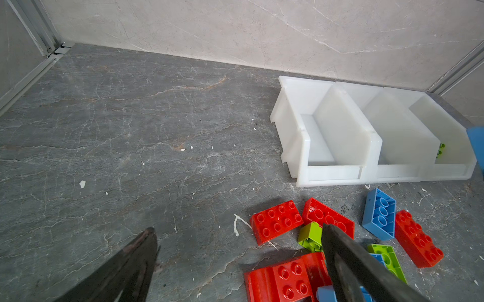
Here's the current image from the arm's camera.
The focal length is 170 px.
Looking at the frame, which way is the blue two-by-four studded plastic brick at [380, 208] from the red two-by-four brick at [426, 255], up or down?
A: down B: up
B
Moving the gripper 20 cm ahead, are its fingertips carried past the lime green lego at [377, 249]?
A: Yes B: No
A
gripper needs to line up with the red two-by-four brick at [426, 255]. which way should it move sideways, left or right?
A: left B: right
B
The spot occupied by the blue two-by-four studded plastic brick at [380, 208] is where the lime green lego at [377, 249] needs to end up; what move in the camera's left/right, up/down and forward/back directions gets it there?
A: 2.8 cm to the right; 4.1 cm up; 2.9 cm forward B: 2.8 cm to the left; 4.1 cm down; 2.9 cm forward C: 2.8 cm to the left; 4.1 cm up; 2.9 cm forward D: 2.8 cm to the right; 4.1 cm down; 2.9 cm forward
A
